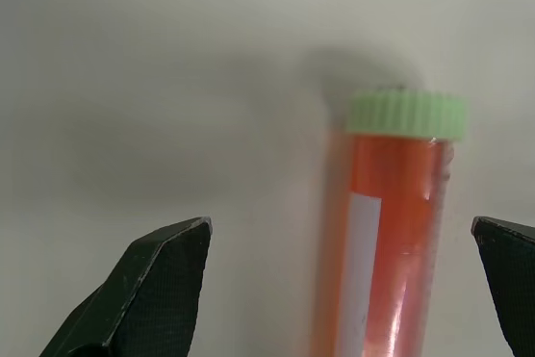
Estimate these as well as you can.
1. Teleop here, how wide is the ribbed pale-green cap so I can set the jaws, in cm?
~1.3 cm
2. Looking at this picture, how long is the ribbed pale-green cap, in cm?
~3.5 cm
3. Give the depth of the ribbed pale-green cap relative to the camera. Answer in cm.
~10.8 cm
